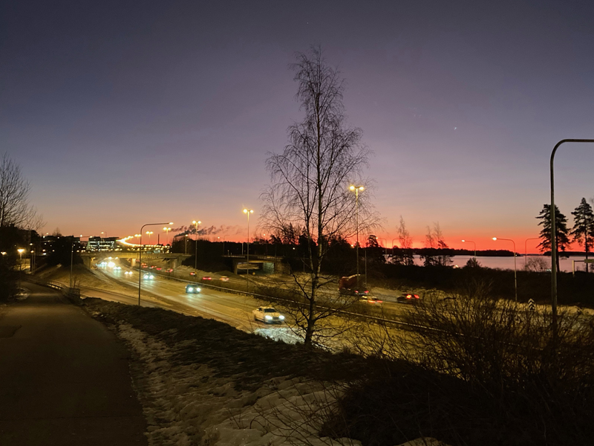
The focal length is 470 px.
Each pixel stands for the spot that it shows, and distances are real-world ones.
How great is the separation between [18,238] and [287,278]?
33809 mm

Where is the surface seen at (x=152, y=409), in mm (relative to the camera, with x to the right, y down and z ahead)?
(-2533, 3271, 8281)

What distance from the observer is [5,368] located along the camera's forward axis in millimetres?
11444

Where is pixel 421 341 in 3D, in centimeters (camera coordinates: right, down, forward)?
(148, 142, 573)

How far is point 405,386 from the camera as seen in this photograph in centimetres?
525

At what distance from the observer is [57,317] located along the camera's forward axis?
26422 mm

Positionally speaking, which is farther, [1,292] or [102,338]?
[1,292]

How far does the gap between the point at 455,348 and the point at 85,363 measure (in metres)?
10.7

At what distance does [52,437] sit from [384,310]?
5.81 meters

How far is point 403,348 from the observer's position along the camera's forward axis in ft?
19.8

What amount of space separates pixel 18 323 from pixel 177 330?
35.3 feet

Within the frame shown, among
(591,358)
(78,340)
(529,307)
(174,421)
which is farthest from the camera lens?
(78,340)

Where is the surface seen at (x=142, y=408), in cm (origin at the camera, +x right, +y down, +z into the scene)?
(-275, 329, 838)

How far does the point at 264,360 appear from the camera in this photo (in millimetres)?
9957

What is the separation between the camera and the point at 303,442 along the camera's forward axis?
5.19 m

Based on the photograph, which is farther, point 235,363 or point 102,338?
point 102,338

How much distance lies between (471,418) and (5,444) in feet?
19.4

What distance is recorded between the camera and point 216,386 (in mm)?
8820

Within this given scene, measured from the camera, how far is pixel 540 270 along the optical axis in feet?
210

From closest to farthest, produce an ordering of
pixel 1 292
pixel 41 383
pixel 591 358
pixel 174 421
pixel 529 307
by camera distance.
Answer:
1. pixel 591 358
2. pixel 529 307
3. pixel 174 421
4. pixel 41 383
5. pixel 1 292

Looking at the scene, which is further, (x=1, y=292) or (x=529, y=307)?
(x=1, y=292)

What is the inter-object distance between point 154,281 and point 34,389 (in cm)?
6885

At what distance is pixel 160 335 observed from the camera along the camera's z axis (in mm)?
16564
